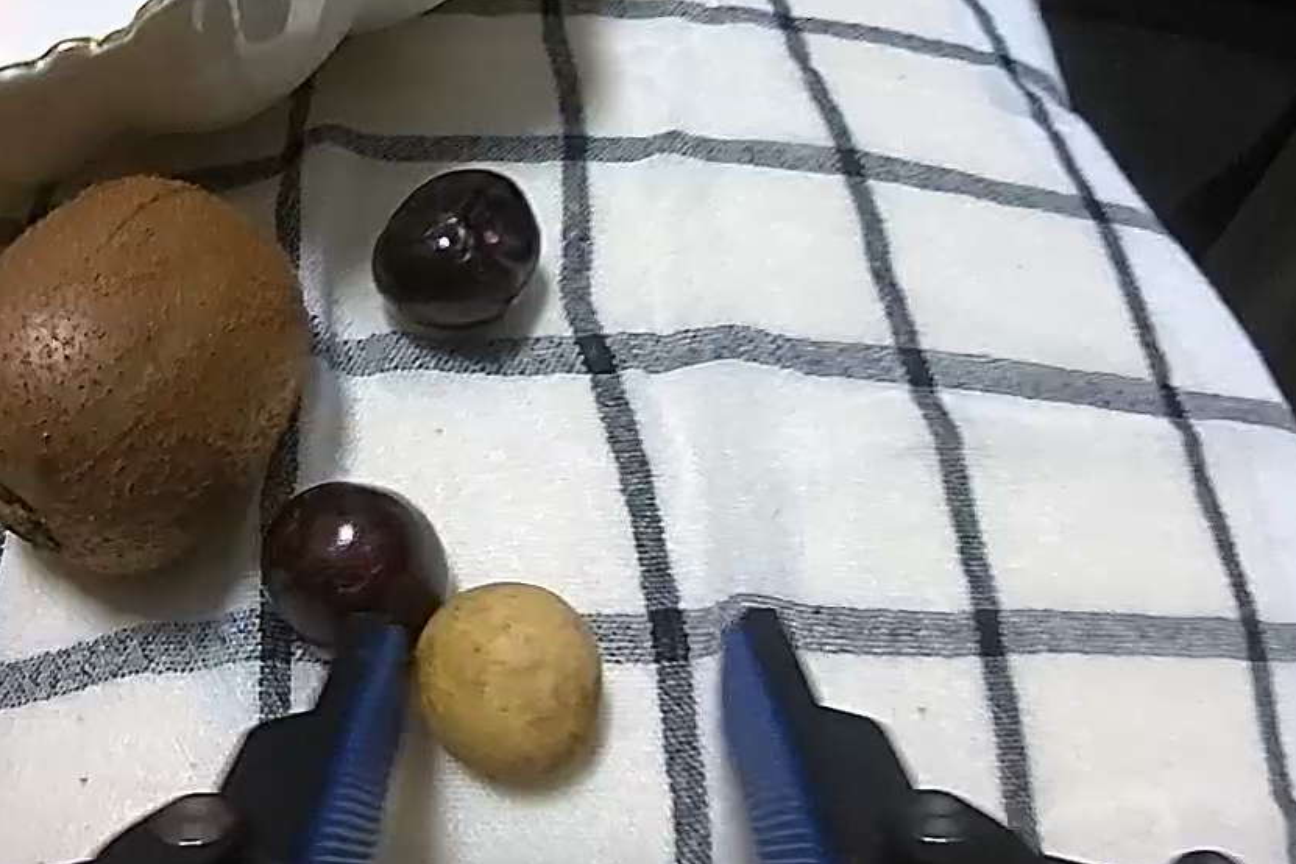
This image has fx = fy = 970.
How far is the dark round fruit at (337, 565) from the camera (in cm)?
13.9
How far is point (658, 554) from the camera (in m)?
0.153
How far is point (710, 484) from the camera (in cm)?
15.9
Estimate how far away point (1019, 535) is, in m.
0.155
